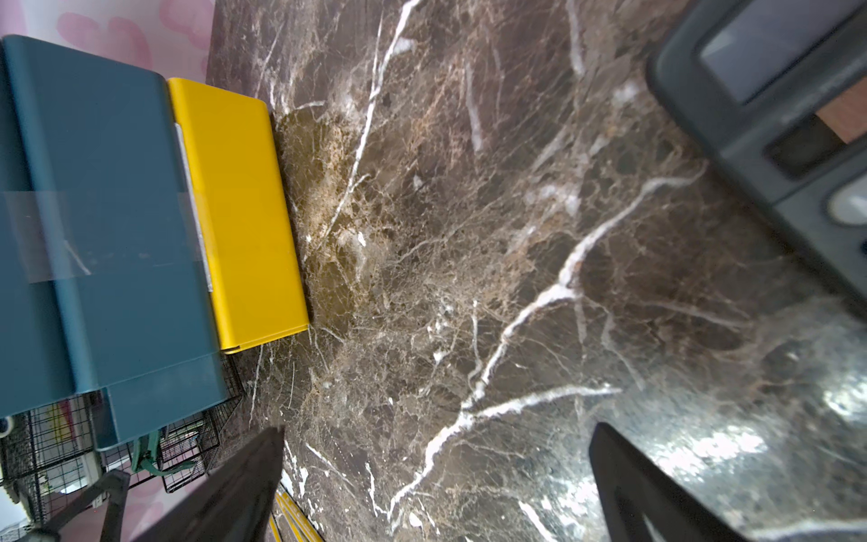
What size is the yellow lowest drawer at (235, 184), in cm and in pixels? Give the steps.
Physical size ≈ 20.5 cm
Endpoints: (216, 88), (266, 341)
Apparent size = √((266 − 216)² + (341 − 88)²) = 258 px
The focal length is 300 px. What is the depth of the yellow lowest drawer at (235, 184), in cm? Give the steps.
Depth = focal length × physical size / apparent size = 300 × 20.5 / 258 = 23.8 cm
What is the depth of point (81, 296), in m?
0.17
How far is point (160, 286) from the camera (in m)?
0.20
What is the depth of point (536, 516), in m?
0.17
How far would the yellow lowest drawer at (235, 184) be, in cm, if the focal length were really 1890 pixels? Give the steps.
Depth = focal length × physical size / apparent size = 1890 × 20.5 / 258 = 150.2 cm
